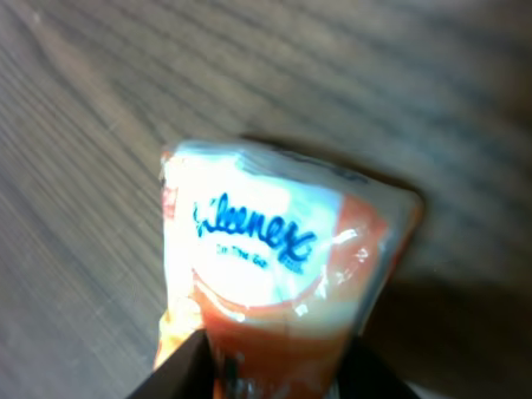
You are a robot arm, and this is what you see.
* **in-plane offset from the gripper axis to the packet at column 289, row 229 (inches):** 0.1 right; 1.4 up
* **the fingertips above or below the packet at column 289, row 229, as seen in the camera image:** below
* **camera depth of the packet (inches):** 3.0
